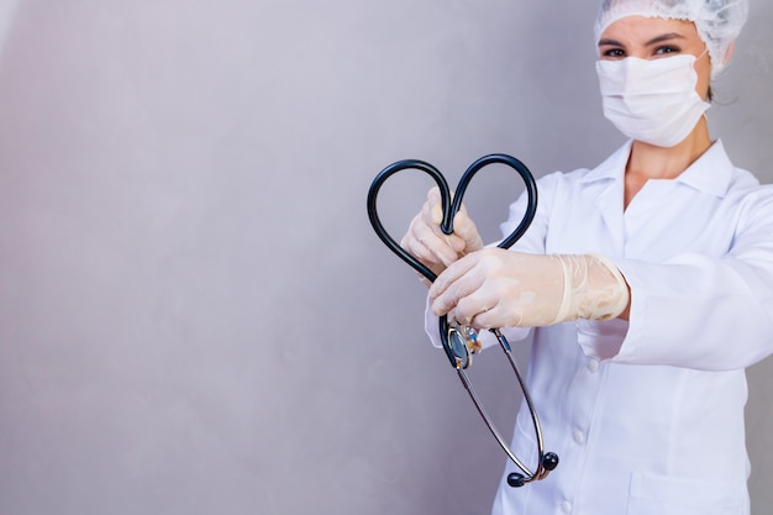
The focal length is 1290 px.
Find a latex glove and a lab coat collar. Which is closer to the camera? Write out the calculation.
Latex glove: at (529, 290), depth: about 127.2 cm
Lab coat collar: at (692, 177), depth: about 162.6 cm
Comparison: 127.2 < 162.6
Answer: latex glove
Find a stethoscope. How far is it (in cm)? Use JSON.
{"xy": [467, 335], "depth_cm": 134.7}
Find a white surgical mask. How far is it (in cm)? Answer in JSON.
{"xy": [652, 98], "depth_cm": 161.0}
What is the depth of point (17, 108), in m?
1.845
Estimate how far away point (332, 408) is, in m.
1.971
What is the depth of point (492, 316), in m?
1.276
